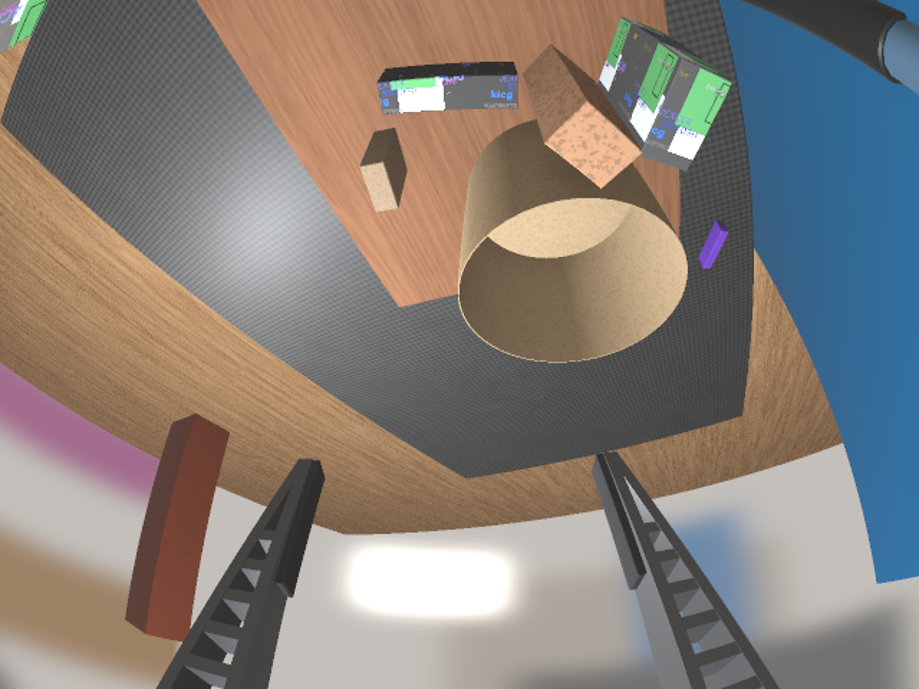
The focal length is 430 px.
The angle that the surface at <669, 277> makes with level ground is 88°.
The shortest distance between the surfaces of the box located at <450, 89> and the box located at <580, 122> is 0.3 inches.
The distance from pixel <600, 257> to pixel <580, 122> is 10.6 inches.
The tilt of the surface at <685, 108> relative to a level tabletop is 0°.
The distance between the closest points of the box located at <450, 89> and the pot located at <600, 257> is 1.3 inches.
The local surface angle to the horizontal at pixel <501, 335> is 89°.
